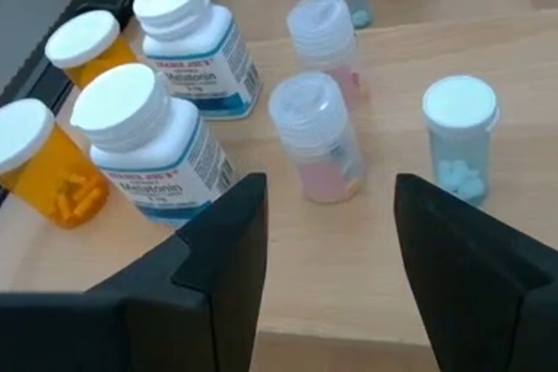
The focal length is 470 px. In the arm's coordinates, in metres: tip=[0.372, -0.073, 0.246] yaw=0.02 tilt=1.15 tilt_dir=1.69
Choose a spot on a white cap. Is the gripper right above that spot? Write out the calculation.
White cap: at (8, 139)
Where the gripper would land: (376, 353)
Gap right in the image ≈ -0.158 m
Gap up in the image ≈ 0.090 m
Image right, in the arm's axes = (cos(yaw), sin(yaw)) = (cos(0.02), sin(0.02)) = (1.000, 0.020)
Image up, in the arm's axes = (-sin(yaw), cos(yaw)) = (-0.020, 1.000)
Move = gap right × image right + gap up × image up = -0.158 × (1.000, 0.020) + 0.090 × (-0.020, 1.000) = (-0.160, 0.087) m
Target = tip + move = (0.372, -0.073) + (-0.160, 0.087) = (0.212, 0.014) m
Distance to move = √((-0.160)² + 0.087²) = 0.182 m
Lined up (within 0.02 m)? 0.182 ≥ 0.02, so no
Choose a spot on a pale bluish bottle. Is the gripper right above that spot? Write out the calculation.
Pale bluish bottle: at (459, 102)
Where the gripper would land: (376, 353)
Gap right in the image ≈ 0.046 m
Gap up in the image ≈ 0.063 m
Image right, in the arm's axes = (cos(yaw), sin(yaw)) = (cos(0.02), sin(0.02)) = (1.000, 0.020)
Image up, in the arm's axes = (-sin(yaw), cos(yaw)) = (-0.020, 1.000)
Move = gap right × image right + gap up × image up = 0.046 × (1.000, 0.020) + 0.063 × (-0.020, 1.000) = (0.045, 0.064) m
Target = tip + move = (0.372, -0.073) + (0.045, 0.064) = (0.417, -0.009) m
Distance to move = √(0.045² + 0.064²) = 0.078 m
Lined up (within 0.02 m)? 0.078 ≥ 0.02, so no
